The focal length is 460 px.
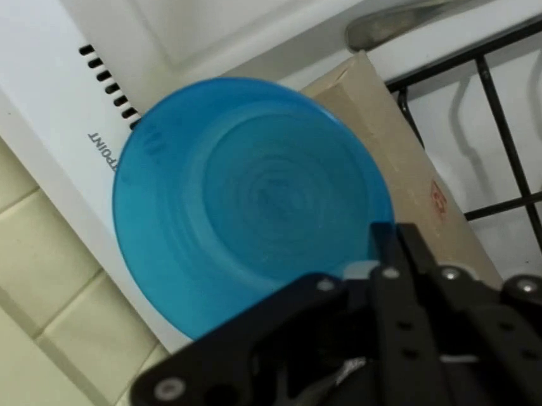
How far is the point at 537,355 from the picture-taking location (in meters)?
0.084

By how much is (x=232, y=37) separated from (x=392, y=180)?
0.153 m

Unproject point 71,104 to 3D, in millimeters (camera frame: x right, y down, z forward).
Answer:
(-146, -73, 356)

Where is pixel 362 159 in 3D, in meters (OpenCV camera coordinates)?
(0.034, -0.016, 0.171)

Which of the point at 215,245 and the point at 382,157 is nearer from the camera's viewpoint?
the point at 215,245

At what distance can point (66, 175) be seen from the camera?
1.140ft

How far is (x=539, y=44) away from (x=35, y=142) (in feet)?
1.194

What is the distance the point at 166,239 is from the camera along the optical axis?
21.3 cm

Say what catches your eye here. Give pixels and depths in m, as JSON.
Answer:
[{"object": "stove", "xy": [47, 101], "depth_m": 0.345}]

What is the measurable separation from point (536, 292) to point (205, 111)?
134 millimetres

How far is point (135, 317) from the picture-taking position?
16.24 inches

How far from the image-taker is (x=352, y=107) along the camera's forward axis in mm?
258

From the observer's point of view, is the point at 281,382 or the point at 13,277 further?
the point at 13,277

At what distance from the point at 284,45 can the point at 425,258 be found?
259mm

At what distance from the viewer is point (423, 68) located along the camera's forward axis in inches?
13.12

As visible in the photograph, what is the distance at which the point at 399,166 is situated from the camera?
0.273 m

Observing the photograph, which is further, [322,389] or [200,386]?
[322,389]

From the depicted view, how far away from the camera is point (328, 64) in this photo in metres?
0.351
